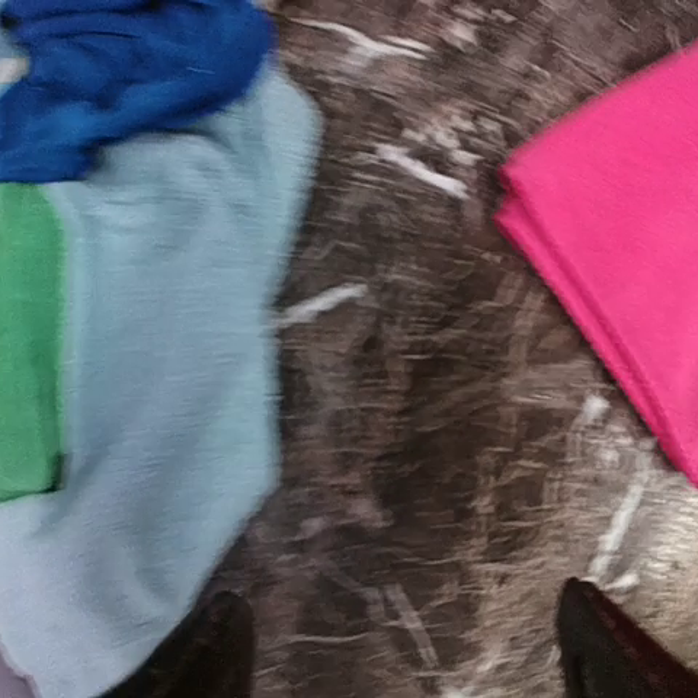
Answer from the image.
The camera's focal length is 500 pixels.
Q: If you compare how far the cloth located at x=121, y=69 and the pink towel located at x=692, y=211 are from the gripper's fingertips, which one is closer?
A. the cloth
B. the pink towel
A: B
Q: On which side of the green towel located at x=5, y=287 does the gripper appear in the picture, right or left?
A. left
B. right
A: B
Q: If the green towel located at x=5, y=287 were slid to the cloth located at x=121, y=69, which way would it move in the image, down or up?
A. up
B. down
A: A
